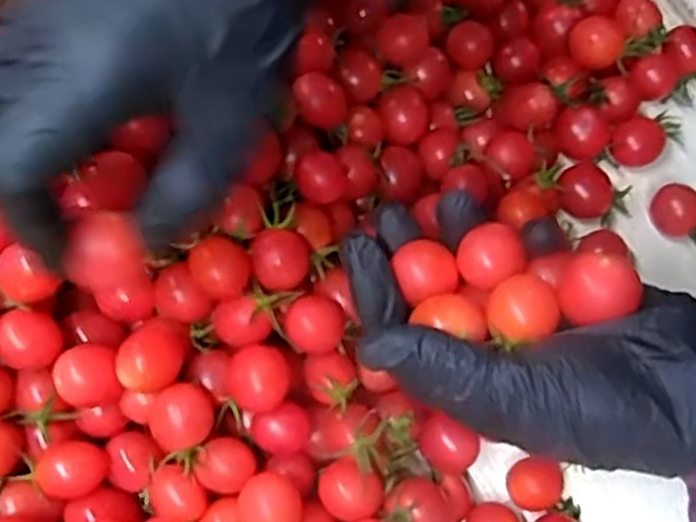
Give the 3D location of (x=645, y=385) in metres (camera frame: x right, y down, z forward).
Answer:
(0.094, 0.040, 0.242)

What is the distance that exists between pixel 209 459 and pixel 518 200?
188 millimetres

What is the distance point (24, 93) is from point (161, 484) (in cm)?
17.6

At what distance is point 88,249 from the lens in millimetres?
248

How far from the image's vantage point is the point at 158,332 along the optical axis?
316 mm

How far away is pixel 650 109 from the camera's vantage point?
1.440ft

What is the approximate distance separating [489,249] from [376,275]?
41 mm

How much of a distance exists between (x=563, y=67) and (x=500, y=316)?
0.207 m

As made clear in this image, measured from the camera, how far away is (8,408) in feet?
1.060

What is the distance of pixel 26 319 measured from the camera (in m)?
0.318

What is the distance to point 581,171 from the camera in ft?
1.332

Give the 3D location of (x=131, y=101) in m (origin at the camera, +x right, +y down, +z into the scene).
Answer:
(-0.056, -0.041, 0.214)

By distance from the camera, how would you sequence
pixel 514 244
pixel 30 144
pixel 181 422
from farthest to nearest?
pixel 181 422 > pixel 514 244 > pixel 30 144

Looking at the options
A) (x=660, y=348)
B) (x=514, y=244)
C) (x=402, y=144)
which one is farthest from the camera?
(x=402, y=144)

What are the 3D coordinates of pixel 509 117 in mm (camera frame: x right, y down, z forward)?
(86, -75, 417)

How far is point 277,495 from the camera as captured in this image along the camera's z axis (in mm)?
318

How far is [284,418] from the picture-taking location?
32.6 cm

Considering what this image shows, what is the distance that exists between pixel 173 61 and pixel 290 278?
0.422 feet

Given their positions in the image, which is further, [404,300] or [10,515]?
[10,515]

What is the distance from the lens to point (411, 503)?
12.61 inches

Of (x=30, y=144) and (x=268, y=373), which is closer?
(x=30, y=144)

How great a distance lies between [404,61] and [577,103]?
9.7 centimetres

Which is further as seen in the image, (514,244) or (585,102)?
(585,102)
